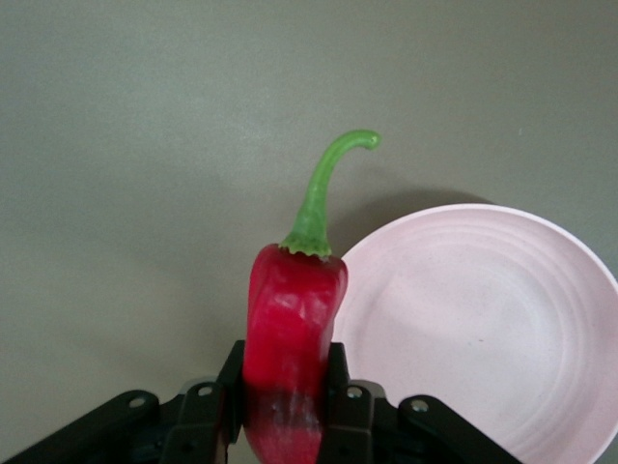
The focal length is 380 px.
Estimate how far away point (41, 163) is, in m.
0.24
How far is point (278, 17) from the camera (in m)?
0.23
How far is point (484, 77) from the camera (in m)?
0.22
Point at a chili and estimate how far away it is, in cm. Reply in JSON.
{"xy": [289, 309], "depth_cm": 11.4}
